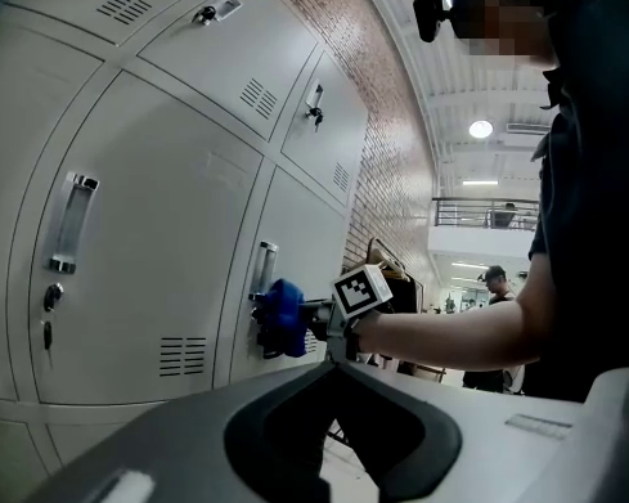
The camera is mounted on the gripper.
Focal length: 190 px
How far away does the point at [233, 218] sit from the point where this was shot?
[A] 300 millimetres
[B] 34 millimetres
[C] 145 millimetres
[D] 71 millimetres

[A]

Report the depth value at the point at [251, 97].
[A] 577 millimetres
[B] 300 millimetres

[B]

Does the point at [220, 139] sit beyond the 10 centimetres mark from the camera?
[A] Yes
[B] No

[A]

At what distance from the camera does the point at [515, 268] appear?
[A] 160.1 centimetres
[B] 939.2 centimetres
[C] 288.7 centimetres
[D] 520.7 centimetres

[C]

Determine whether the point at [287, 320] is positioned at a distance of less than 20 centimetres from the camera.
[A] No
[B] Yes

[A]

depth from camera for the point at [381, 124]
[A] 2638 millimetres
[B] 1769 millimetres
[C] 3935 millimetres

[B]

